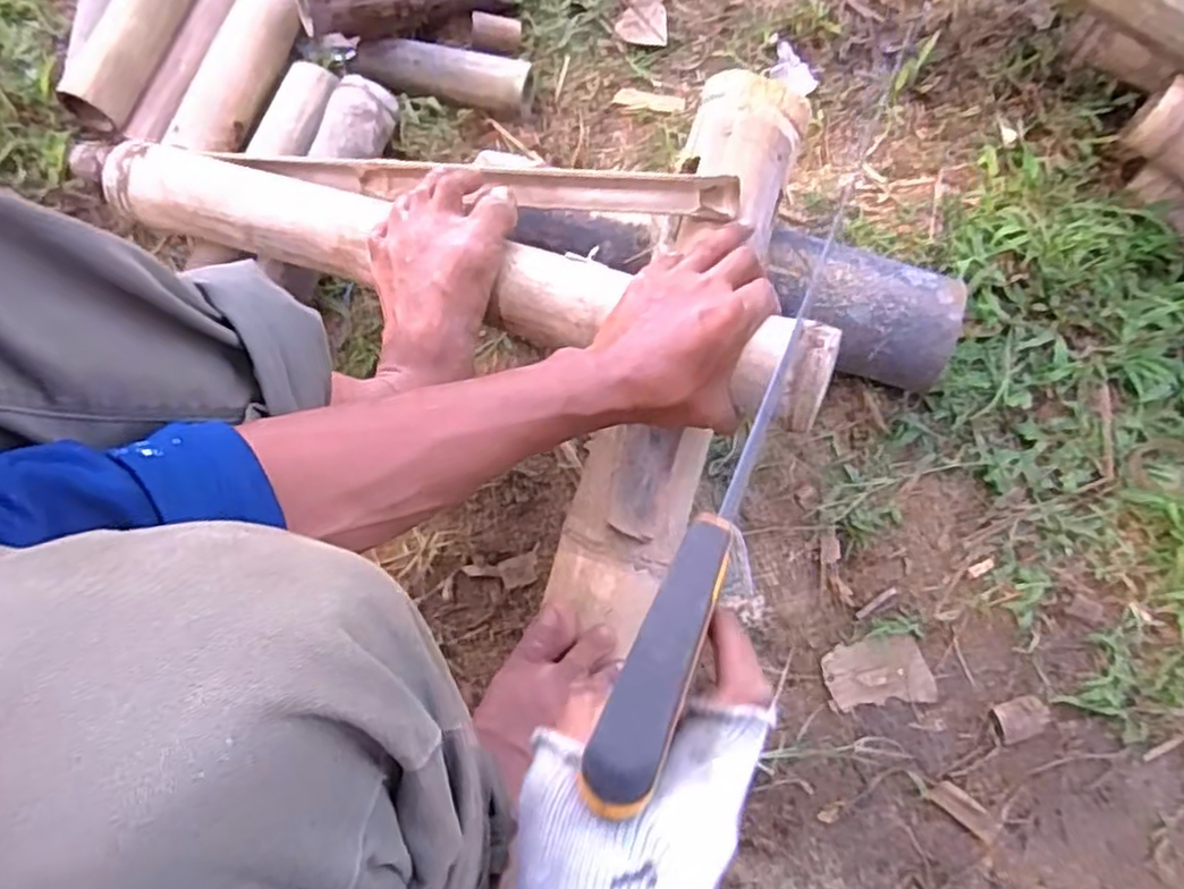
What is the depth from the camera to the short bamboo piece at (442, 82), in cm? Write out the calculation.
Edge pixels: (351, 60), (531, 93)
Real size parallel to the image plane ≈ 18.2 cm
Size in pixels = sqrt((531 - 351)^2 + (93 - 60)^2) = 183 px
Focal length ≈ 780 px
Distance from the camera = focal length * real size / size in pixels = 780 * 18.2 / 183 = 77.6 cm
